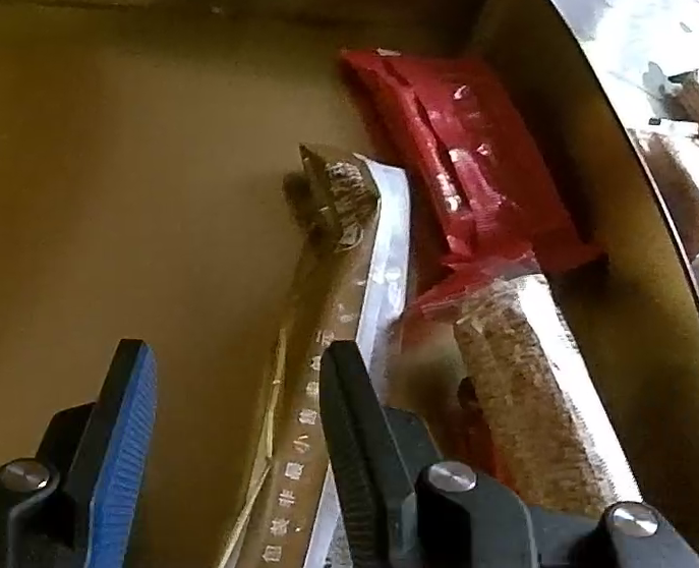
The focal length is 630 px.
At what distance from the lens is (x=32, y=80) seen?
21.1cm

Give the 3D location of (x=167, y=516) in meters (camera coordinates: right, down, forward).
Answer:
(-0.047, 0.065, 0.158)

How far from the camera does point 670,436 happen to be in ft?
0.576

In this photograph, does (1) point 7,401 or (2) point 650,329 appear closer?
(1) point 7,401

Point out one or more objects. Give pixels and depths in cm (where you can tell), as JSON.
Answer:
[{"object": "red packet", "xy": [465, 152], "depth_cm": 22.1}, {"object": "long gold-and-silver pouch", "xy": [295, 480], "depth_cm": 15.2}, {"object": "clear-wrapped granola bar", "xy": [536, 396]}]

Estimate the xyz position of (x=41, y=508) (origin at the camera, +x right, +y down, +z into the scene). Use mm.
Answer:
(-39, 31, 72)

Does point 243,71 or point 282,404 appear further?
point 243,71

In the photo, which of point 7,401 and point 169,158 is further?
point 169,158

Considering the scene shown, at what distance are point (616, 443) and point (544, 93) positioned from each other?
147 mm

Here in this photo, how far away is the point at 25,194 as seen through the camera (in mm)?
189

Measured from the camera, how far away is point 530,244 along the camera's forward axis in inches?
8.21

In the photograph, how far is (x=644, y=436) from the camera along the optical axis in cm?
18.6

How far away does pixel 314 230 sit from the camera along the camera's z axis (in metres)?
0.205

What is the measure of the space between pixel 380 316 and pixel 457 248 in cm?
4.0

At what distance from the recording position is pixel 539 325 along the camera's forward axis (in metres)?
0.168

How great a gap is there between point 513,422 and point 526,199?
89 millimetres

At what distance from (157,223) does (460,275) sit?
9.9cm

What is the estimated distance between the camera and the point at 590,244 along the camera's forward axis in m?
0.218
